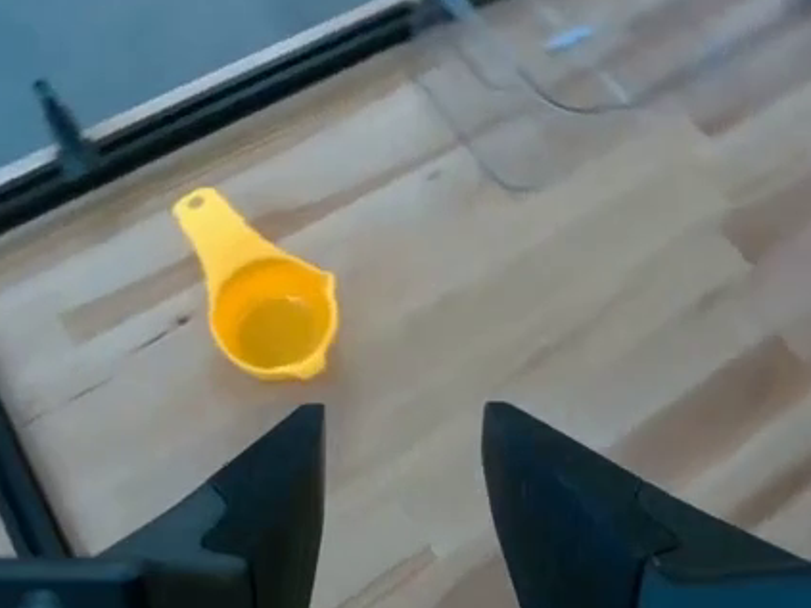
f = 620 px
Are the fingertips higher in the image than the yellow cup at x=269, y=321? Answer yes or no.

No

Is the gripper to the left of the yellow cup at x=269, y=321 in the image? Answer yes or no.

No

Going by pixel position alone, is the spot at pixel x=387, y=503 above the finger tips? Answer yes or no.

No

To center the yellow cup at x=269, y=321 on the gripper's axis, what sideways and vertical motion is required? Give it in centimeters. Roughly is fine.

left: 6, down: 8

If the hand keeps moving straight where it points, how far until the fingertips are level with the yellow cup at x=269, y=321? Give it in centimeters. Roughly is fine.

27

